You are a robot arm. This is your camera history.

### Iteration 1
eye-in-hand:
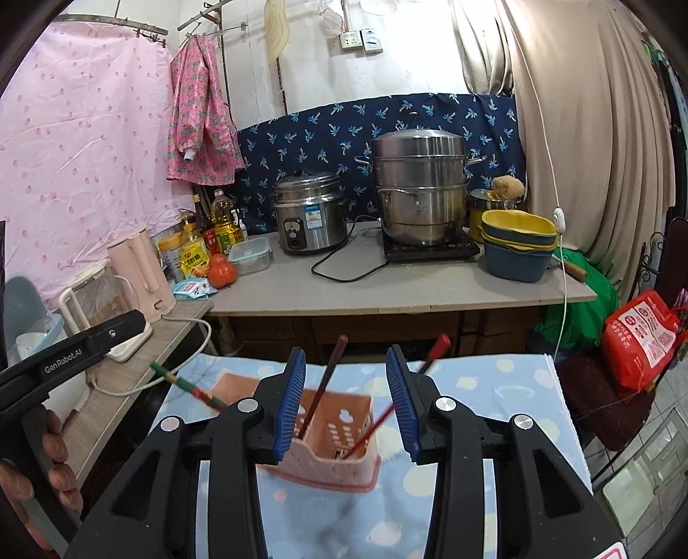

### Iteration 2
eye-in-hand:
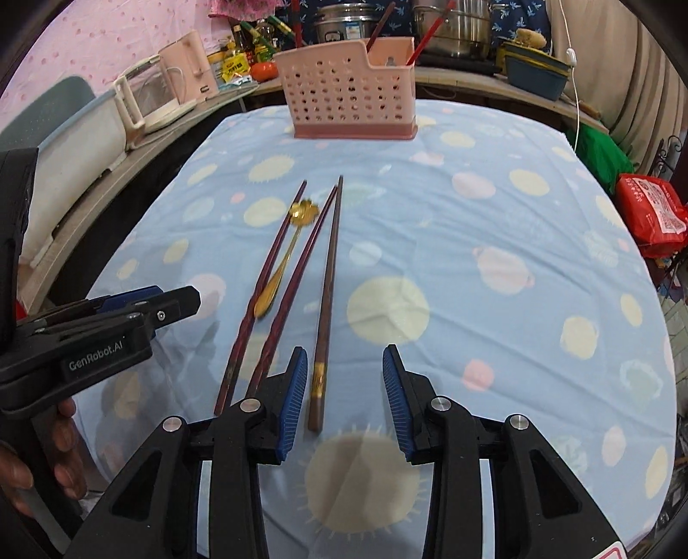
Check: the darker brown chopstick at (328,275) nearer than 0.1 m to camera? No
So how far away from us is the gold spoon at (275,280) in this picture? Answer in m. About 0.197 m
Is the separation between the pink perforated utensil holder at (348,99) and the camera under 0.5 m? Yes
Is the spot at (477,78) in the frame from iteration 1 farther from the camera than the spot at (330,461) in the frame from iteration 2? Yes
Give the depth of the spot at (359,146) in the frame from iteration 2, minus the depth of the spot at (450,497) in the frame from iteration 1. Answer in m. 0.267 m
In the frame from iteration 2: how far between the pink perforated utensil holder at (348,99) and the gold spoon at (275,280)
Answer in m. About 0.261 m
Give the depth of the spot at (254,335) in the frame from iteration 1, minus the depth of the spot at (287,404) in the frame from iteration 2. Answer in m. 0.749 m
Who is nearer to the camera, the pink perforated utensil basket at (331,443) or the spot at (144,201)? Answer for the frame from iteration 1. The pink perforated utensil basket at (331,443)
